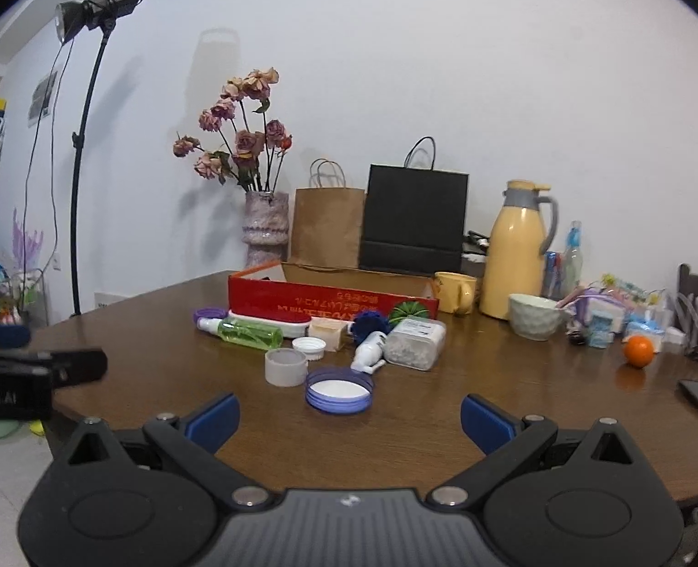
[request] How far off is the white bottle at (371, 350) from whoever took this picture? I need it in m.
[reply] Approx. 0.388 m
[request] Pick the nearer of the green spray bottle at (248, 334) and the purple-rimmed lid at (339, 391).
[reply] The purple-rimmed lid
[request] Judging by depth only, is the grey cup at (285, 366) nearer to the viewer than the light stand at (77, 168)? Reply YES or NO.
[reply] YES
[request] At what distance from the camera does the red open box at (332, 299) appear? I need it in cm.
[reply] Approx. 49.7 cm
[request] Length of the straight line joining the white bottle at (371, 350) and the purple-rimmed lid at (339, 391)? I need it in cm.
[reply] Approx. 9.6 cm
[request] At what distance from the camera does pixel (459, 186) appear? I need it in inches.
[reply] Approx. 30.7 in
